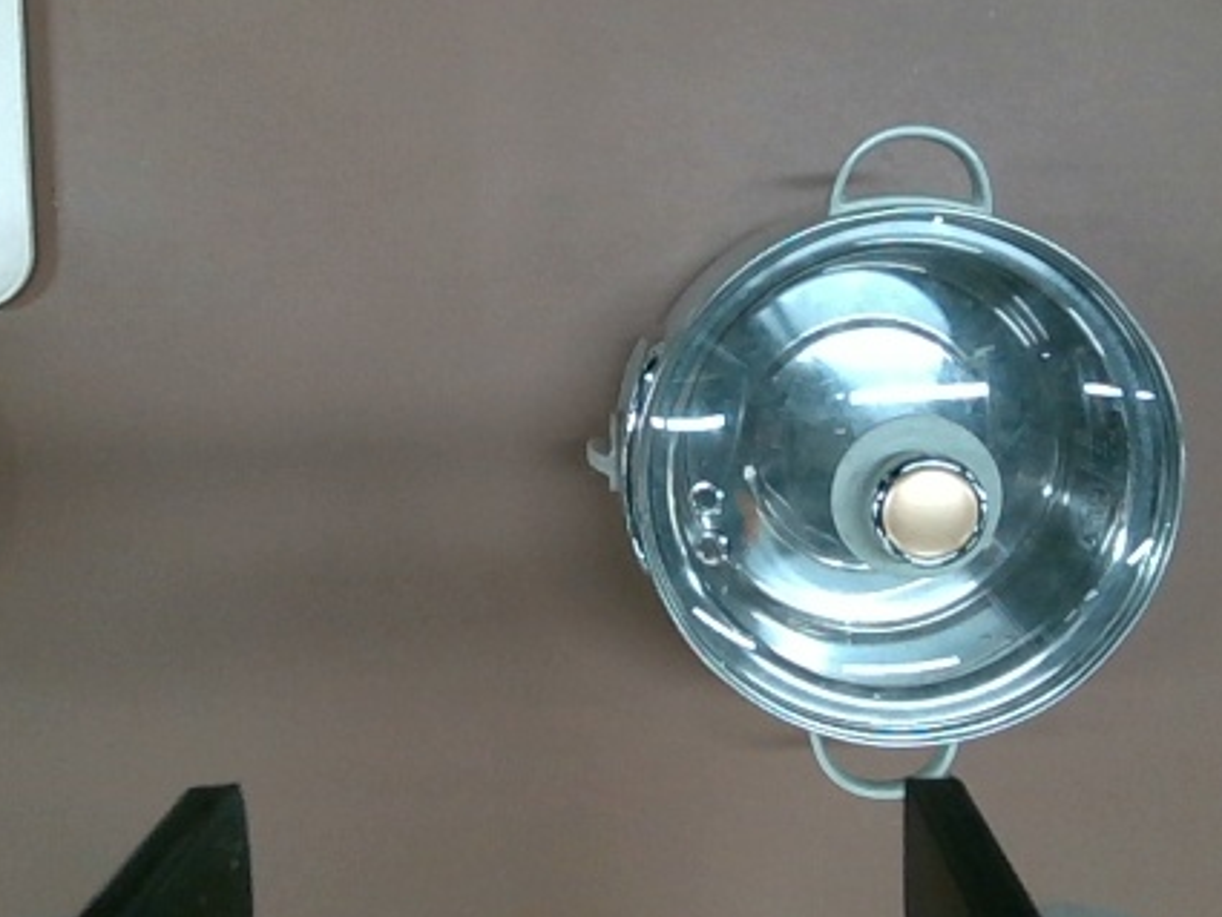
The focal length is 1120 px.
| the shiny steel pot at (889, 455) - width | 240 millimeters |
